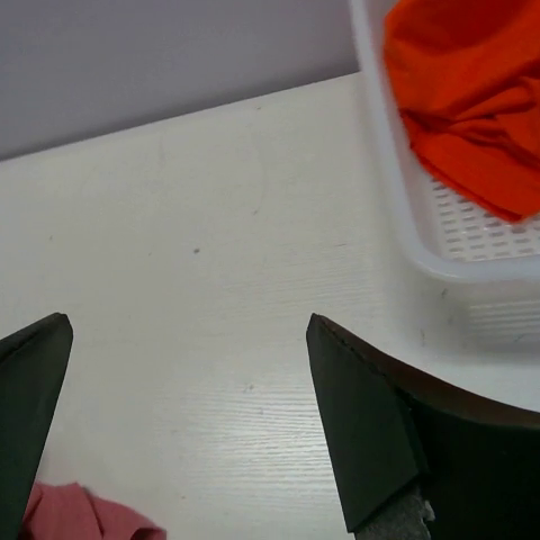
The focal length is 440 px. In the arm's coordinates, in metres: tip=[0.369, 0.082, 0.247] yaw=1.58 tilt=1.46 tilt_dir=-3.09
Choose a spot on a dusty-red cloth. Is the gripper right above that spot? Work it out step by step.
Dusty-red cloth: at (63, 512)
Spot straight below the gripper: (306, 451)
Gap right in the image ≈ -0.202 m
Gap up in the image ≈ -0.039 m
Image right, in the arm's axes = (cos(yaw), sin(yaw)) = (cos(1.58), sin(1.58)) = (-0.009, 1.000)
Image up, in the arm's axes = (-sin(yaw), cos(yaw)) = (-1.000, -0.009)
Move = gap right · image right + gap up · image up = -0.202 · (-0.009, 1.000) + (-0.039) · (-1.000, -0.009) = (0.041, -0.202) m
Target = tip + move = (0.369, 0.082) + (0.041, -0.202) = (0.410, -0.120) m
Distance to move = √(0.041² + (-0.202)²) = 0.206 m
Lined up (within 0.02 m)? 0.206 ≥ 0.02, so no
